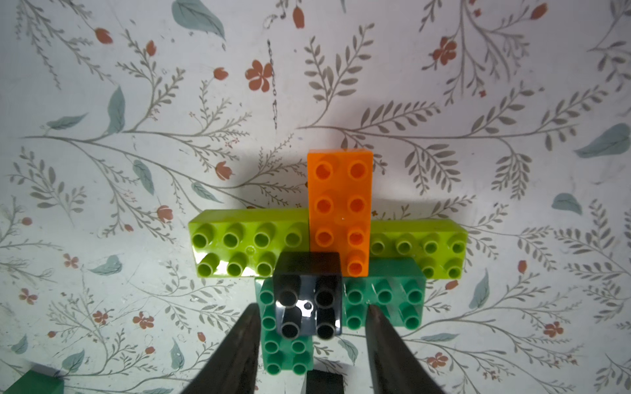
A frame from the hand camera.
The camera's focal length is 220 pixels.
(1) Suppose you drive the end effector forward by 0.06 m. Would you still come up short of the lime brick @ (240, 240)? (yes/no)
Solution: no
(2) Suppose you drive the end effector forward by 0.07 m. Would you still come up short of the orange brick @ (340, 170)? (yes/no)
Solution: no
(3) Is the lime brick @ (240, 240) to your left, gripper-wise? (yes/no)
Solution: yes
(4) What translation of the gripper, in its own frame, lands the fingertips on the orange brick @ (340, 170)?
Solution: 0.013 m right, 0.049 m up, 0.039 m forward
